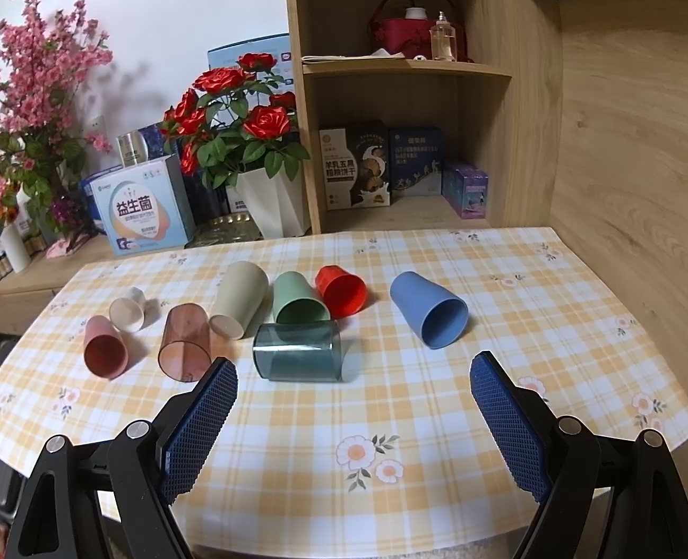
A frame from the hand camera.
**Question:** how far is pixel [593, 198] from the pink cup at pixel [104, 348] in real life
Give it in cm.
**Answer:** 88.8 cm

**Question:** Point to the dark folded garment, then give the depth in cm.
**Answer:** I don't see any dark folded garment in this image.

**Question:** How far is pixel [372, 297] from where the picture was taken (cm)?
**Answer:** 50.6 cm

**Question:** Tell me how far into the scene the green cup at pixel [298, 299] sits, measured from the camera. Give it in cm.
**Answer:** 39.6 cm

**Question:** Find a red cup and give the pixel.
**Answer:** [342, 290]

